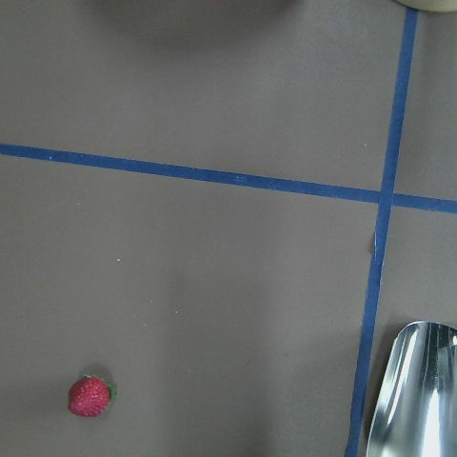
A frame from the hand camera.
<question>With the gripper opened to 2 cm, will the strawberry at column 91, row 394 fit between the fingers? Reply YES or NO.</question>
<answer>NO</answer>
<question>What's the range from the camera to the strawberry at column 91, row 394 (centimeters)? Leave out the unit.</question>
<answer>34.8</answer>
